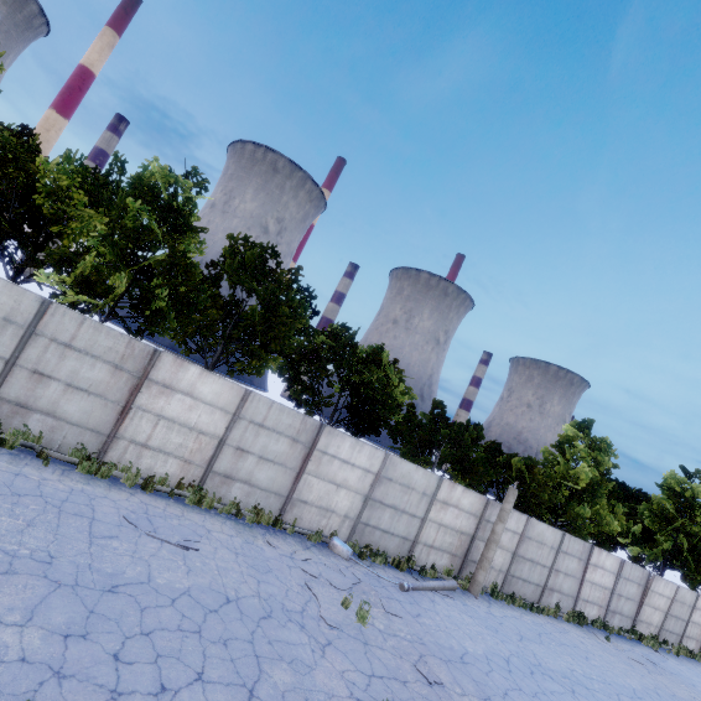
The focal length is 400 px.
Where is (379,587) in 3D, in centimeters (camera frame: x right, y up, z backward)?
(88, -744, -1272)

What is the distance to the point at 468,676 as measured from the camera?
10086 millimetres

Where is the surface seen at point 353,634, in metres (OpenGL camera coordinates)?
(0.04, -6.54, -9.33)

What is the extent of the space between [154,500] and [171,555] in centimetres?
259

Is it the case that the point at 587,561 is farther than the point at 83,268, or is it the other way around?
the point at 587,561

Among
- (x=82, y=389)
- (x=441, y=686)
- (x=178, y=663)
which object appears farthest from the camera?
(x=82, y=389)

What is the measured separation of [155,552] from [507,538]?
629 inches

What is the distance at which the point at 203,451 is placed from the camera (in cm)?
1253

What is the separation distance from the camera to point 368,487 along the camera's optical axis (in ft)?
50.3

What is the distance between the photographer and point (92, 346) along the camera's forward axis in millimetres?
10819

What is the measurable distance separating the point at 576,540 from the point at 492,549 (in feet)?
24.9

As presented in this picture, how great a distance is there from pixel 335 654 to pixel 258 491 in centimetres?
607

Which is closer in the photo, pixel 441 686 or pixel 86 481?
pixel 441 686

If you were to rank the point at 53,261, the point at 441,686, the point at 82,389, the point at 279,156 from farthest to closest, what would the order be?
the point at 279,156 > the point at 53,261 > the point at 82,389 > the point at 441,686

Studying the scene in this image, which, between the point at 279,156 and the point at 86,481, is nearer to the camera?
the point at 86,481

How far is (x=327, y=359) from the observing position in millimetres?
20905

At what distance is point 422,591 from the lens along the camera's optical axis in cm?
1428

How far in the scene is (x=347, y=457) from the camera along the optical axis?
1480cm

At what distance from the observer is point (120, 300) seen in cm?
1455

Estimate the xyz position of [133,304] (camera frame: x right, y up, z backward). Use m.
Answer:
(-8.18, 1.77, -14.50)

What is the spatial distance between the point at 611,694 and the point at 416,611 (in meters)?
7.39

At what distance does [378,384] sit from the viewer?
19928mm

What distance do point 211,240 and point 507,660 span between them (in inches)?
3016
